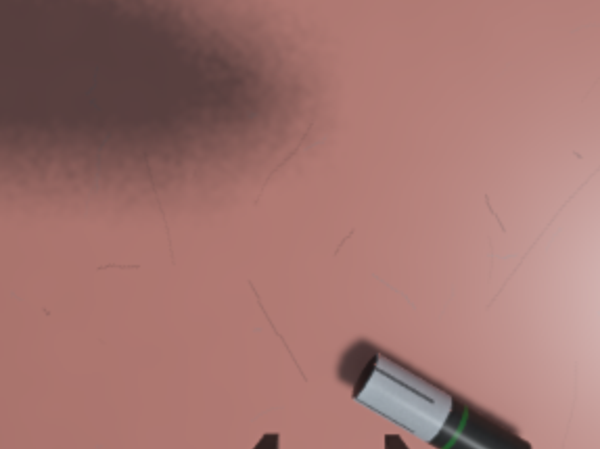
Seen from the camera, the battery at (442, 420) lies at a depth of 241 millimetres.
From the lens, the spot at pixel (325, 316) is about 252 millimetres away.
The distance between the lens and the spot at pixel (525, 408) is 254 millimetres.
Taking depth into account, the battery at (442, 420) and the spot at pixel (40, 370) are 112 millimetres apart.
The spot at pixel (84, 88) appears at a camera distance of 244 millimetres.
The z-distance from the camera to the spot at pixel (515, 109) is 238 millimetres.
